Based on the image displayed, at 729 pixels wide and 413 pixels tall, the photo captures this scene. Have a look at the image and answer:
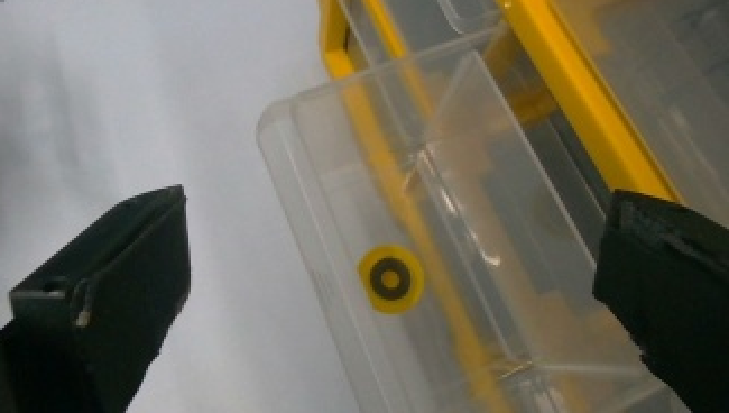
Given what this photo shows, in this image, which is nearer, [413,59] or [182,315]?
[413,59]

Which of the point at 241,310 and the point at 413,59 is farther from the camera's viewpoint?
the point at 241,310

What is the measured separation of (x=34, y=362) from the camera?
0.06 metres

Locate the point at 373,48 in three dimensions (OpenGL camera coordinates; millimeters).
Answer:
(5, 92, -280)

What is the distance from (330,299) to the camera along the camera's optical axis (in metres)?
0.14

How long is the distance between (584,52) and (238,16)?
315 mm

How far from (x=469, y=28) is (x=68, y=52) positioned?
1.078ft

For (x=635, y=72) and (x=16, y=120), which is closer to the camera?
(x=635, y=72)

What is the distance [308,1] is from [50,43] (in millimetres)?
207

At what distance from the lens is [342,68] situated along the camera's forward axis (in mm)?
363

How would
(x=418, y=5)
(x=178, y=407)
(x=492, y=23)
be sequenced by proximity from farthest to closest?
(x=178, y=407)
(x=418, y=5)
(x=492, y=23)

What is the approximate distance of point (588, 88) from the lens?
5.93 inches

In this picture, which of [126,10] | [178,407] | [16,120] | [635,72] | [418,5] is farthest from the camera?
[126,10]

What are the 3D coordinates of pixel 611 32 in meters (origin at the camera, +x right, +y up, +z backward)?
(0.073, 0.052, -0.145)

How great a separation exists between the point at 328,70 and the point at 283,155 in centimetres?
24.2

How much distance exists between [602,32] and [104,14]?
1.232 feet

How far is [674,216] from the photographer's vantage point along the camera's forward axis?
7.9 centimetres

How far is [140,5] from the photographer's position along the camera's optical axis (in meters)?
0.38

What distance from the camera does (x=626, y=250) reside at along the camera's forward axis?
0.09m

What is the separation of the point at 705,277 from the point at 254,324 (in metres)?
0.28

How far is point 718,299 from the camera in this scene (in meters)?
0.07

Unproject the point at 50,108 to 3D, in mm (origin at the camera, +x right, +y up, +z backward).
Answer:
(-231, 72, -343)

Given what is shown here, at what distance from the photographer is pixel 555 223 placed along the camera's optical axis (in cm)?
16.2
